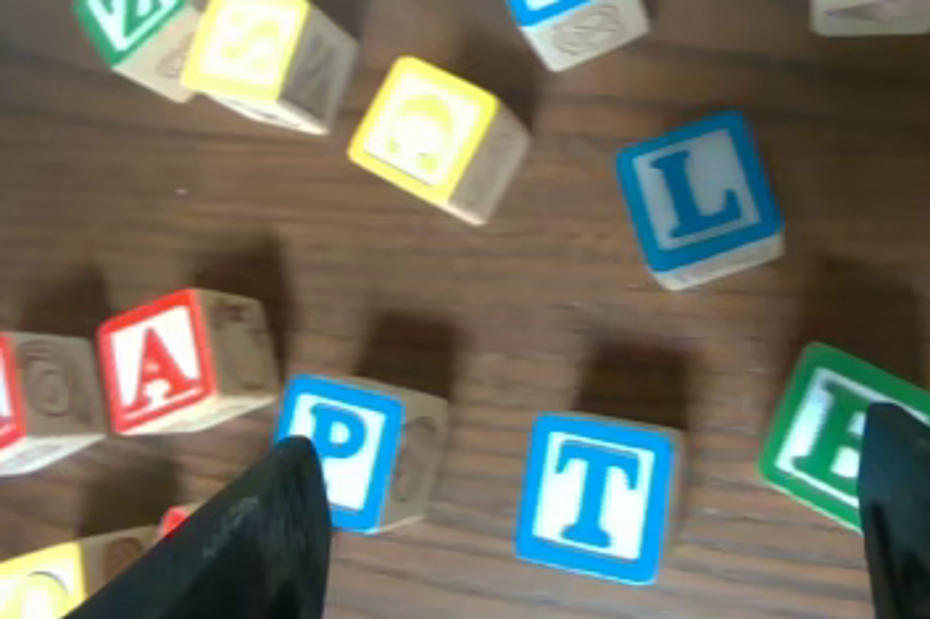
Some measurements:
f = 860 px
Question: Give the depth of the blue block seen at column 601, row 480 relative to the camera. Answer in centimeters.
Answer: Maybe 17.9 cm.

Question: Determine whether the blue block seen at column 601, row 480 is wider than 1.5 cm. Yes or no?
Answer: Yes.

